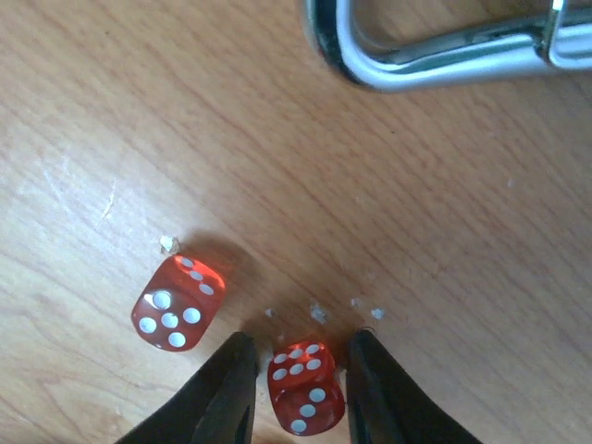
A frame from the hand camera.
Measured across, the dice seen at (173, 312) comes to 0.015m.
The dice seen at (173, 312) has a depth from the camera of 0.075m.
